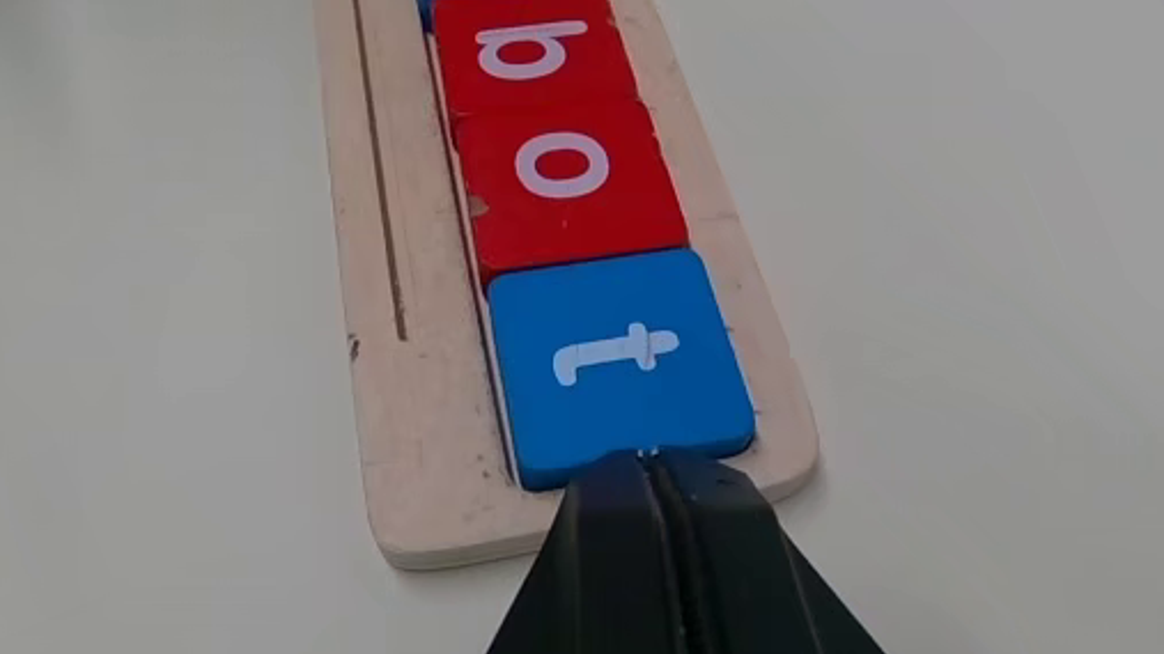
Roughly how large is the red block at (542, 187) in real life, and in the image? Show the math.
True size ≈ 3.2 cm
Endpoints: (468, 203), (664, 163)
Size in pixels = √((664 - 468)² + (203 - 163)²) = 200 px
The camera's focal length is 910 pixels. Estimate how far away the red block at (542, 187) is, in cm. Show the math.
Distance = focal length · true size / size in pixels = 910 · 3.2 / 200 = 14.6 cm
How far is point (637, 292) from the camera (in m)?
0.135
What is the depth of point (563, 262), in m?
0.137
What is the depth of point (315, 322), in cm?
14.4
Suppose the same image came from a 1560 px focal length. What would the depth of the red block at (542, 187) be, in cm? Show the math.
Distance = focal length · true size / size in pixels = 1560 · 3.2 / 200 = 25.0 cm
